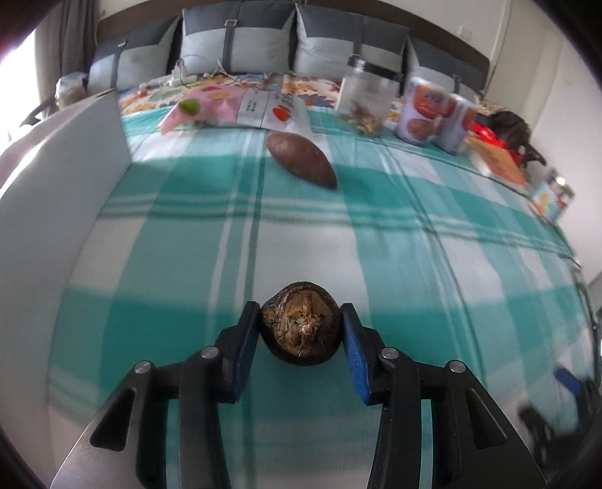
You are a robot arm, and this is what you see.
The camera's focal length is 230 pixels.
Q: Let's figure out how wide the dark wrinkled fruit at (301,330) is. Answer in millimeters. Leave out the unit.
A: 34
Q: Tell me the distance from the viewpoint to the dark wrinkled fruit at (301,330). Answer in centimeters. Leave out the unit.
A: 9
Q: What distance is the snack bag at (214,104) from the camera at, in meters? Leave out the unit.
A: 0.25
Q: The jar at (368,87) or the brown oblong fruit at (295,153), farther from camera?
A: jar
